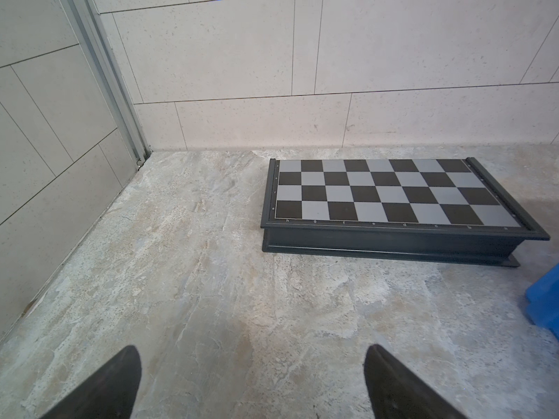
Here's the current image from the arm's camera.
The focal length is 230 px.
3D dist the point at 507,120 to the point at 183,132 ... 0.551 metres
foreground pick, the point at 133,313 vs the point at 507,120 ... the point at 133,313
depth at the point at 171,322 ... 0.204 metres
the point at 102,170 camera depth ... 0.375 metres
